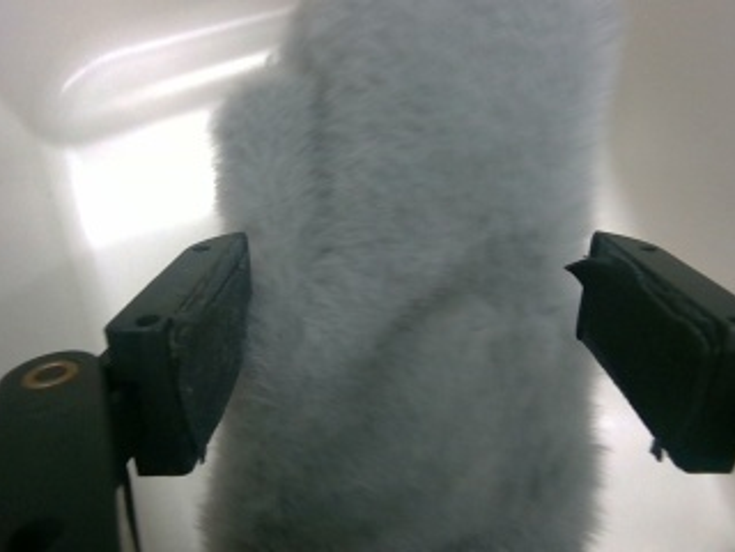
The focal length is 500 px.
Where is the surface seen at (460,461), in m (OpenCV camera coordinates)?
(0.028, 0.055, 0.147)

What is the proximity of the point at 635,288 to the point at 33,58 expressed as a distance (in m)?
0.18

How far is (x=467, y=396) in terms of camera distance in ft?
0.49

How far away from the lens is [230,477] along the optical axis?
0.14 m

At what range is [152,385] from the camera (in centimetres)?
7.4

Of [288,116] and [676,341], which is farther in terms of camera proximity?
[288,116]

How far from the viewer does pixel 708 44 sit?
194 mm

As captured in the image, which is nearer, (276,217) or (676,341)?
(676,341)

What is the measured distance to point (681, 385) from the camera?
0.08 meters

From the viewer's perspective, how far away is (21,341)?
0.15m

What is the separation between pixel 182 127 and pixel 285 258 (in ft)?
0.20

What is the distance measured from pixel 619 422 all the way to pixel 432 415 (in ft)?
0.23

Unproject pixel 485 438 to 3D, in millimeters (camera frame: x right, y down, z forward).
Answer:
(36, 49, 150)

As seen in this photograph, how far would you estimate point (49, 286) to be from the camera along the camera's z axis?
0.15 meters

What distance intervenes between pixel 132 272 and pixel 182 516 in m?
0.07

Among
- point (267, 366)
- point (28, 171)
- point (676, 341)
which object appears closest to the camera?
point (676, 341)

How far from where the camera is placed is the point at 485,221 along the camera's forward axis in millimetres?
159

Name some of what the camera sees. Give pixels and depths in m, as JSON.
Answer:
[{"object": "grey mitten", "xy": [405, 286], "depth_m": 0.147}]
